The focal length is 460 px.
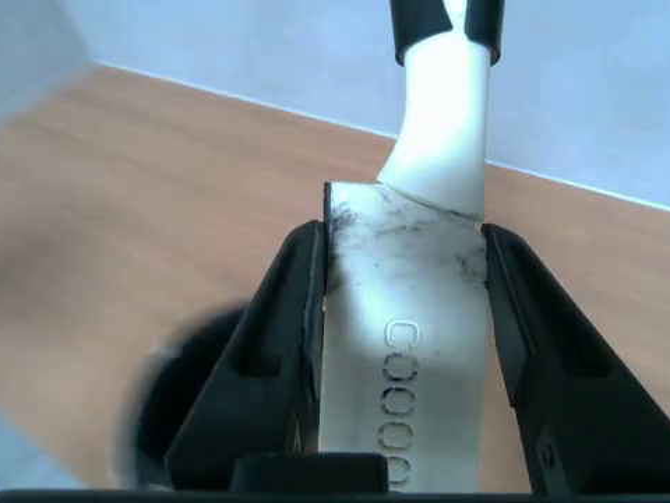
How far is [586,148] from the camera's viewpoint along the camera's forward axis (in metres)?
0.55

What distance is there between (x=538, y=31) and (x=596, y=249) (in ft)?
0.89

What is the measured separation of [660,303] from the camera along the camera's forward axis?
50.0 centimetres

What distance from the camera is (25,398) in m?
0.55

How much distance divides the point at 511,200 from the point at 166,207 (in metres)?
0.53

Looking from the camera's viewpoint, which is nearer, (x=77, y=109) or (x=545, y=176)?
(x=545, y=176)

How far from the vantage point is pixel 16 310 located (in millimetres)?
650

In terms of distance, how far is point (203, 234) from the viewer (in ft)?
2.30

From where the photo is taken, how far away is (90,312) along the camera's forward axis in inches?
24.61

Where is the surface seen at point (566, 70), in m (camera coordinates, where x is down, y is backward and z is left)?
(-0.208, -0.500, -0.265)

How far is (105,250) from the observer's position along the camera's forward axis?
0.71m

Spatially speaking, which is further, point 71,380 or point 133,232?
point 133,232

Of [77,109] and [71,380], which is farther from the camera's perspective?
[77,109]

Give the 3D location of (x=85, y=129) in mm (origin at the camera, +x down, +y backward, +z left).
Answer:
(-255, -986, 516)

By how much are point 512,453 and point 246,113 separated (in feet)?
2.52

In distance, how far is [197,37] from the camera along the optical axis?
2.825 ft

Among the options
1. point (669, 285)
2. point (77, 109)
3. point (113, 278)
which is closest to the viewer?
point (669, 285)

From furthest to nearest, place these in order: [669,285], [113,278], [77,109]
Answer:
[77,109] → [113,278] → [669,285]

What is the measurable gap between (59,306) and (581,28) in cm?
72.5

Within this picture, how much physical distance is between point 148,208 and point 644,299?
722mm

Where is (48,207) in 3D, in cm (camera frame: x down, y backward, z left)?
(-7.5, -80.7, 48.4)

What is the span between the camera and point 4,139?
974mm

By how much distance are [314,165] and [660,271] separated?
528mm
